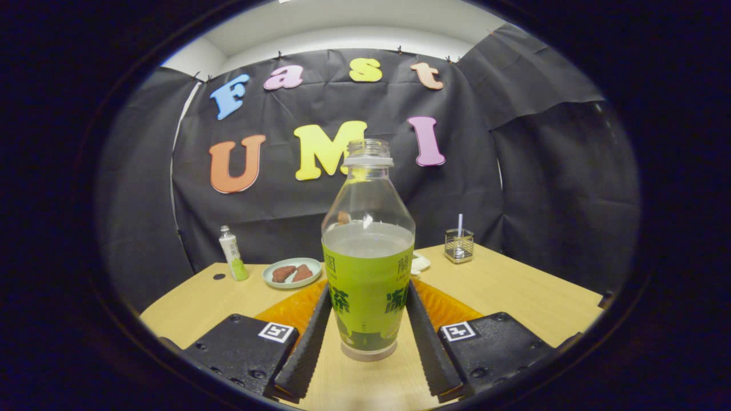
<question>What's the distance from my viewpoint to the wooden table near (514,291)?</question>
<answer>10.9 in.</answer>
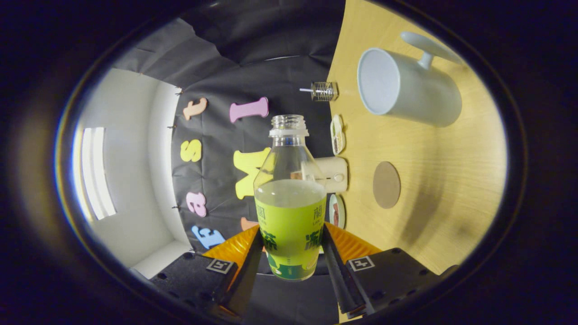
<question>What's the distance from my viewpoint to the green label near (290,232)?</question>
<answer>3.9 in.</answer>
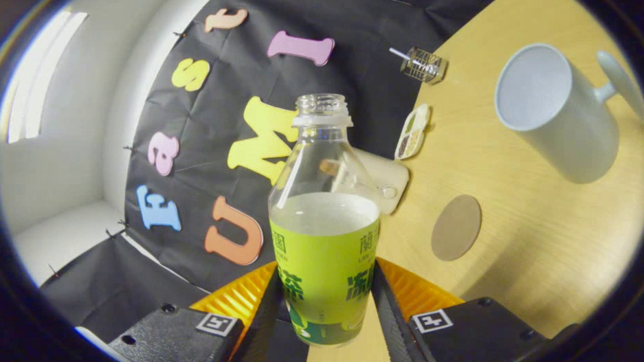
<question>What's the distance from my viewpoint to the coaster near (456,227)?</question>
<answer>10.4 in.</answer>
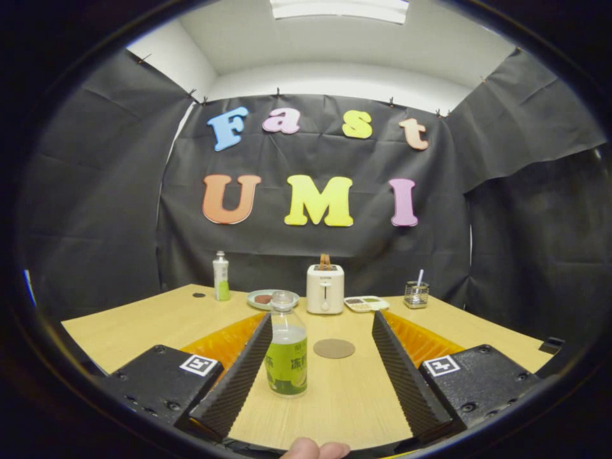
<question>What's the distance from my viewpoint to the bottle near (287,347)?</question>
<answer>7.4 in.</answer>
